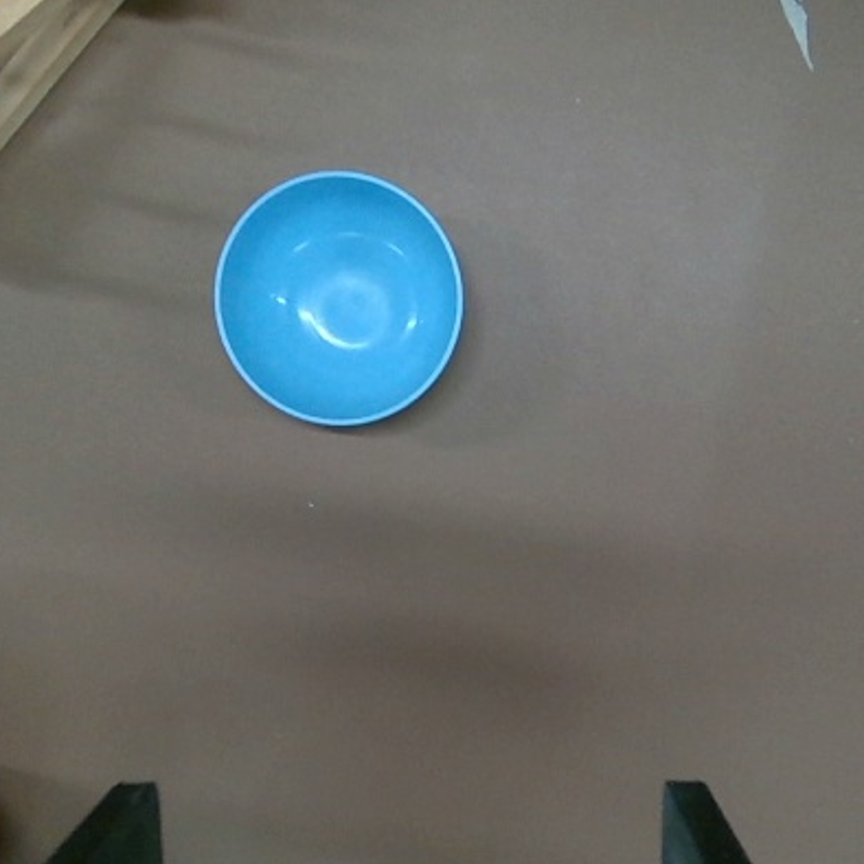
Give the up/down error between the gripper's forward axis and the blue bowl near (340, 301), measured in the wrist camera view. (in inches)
Up 5.4 inches.
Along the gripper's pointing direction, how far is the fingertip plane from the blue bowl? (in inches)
About 13.5 inches.
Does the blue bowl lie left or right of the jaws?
Left.
